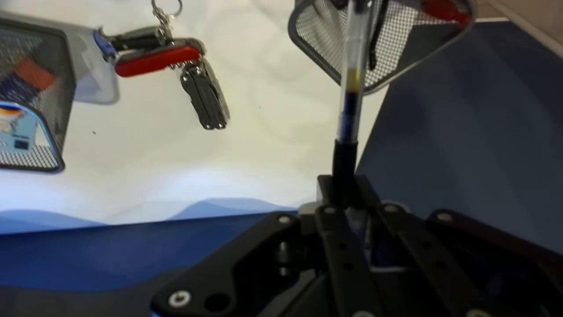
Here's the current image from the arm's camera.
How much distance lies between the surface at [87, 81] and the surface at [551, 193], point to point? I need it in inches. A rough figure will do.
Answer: 34
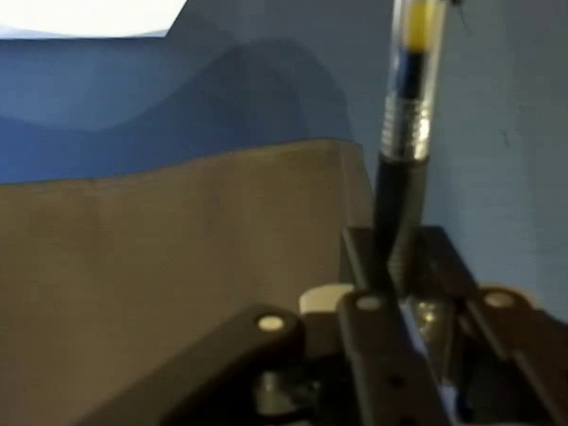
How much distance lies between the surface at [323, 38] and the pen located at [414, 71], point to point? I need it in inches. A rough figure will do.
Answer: 21
